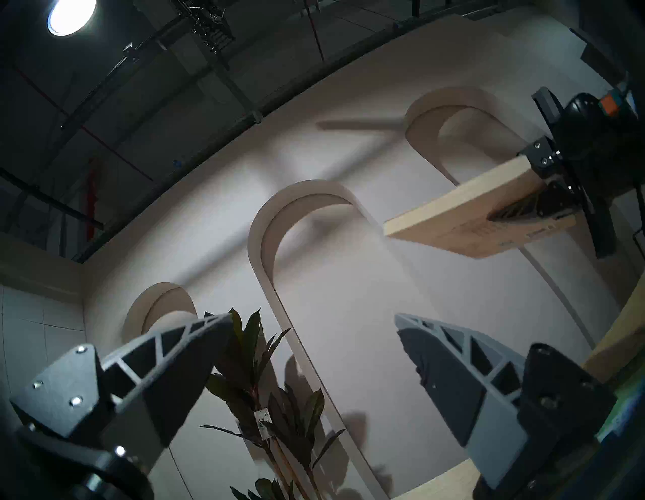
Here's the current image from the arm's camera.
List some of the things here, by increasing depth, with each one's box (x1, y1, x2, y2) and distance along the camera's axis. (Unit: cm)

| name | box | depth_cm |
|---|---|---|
| green potted plant | [264, 384, 345, 500] | 104.9 |
| green potted plant | [200, 309, 309, 500] | 107.1 |

